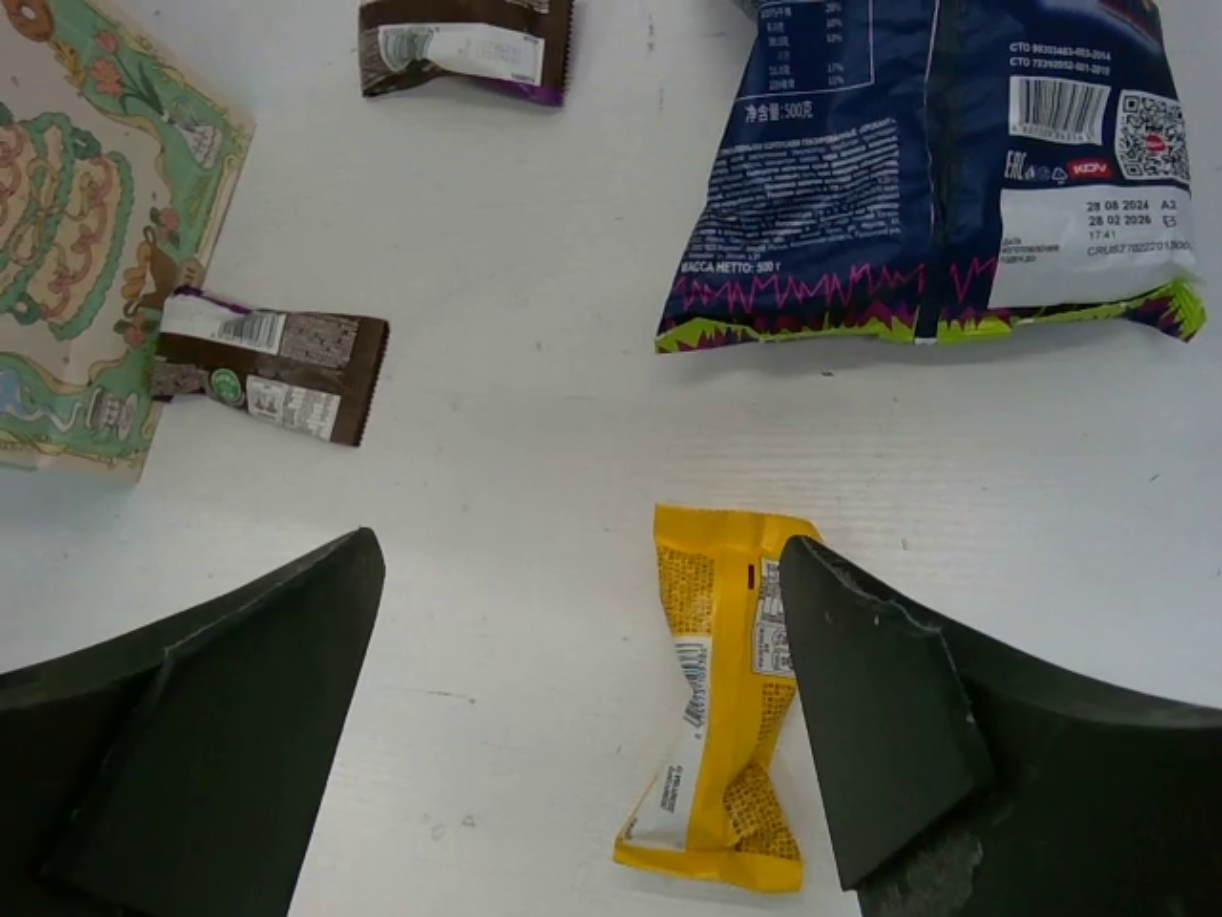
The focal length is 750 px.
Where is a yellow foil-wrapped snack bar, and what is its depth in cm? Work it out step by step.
Position in the image: (716, 698)
Opposite edges: (706, 880), (751, 512)
Apparent size = sqrt((751 - 706)^2 + (880 - 512)^2) = 371 px
True size: about 12.7 cm
Distance = focal length * true size / apparent size = 750 * 12.7 / 371 = 25.7 cm
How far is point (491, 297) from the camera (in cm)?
35.2
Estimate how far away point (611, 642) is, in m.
0.30
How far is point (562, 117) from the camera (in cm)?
36.0
